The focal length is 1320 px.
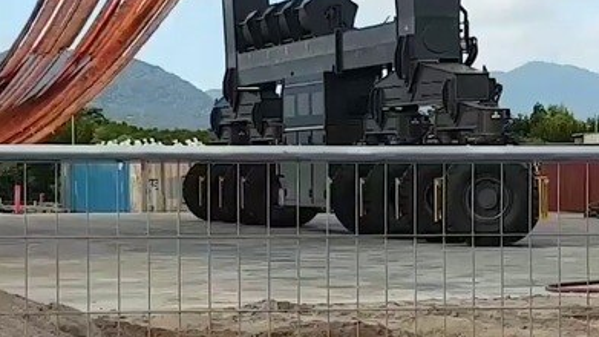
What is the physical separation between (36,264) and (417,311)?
1.84 m

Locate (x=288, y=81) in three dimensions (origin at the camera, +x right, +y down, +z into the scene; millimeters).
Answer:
(-212, -1720, 26317)

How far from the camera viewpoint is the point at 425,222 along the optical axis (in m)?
7.83

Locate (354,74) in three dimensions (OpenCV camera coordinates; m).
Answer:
(1.02, -1.74, 24.44)

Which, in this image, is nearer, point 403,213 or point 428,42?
point 403,213

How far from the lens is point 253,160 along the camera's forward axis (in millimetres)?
5640

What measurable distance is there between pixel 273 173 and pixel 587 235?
3405mm

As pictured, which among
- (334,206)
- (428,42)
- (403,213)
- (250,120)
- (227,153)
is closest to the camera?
(227,153)

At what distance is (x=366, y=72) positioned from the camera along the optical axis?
2425 centimetres

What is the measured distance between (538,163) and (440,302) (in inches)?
44.4

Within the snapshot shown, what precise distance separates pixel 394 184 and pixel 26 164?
4805 mm

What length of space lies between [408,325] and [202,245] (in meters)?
3.19

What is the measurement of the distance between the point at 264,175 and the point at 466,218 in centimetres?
183

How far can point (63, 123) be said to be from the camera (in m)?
28.6

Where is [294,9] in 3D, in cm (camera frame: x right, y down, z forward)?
(-9, -309, 2579)

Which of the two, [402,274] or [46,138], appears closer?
[402,274]

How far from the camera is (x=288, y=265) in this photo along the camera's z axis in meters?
6.21

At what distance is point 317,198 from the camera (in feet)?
37.5

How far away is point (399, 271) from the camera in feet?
20.2

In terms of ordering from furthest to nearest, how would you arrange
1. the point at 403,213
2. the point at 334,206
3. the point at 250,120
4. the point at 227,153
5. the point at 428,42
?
1. the point at 250,120
2. the point at 428,42
3. the point at 334,206
4. the point at 403,213
5. the point at 227,153

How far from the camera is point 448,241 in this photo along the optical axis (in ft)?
21.3

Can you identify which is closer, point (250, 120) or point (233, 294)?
point (233, 294)

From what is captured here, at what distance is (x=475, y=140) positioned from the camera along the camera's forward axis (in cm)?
2024
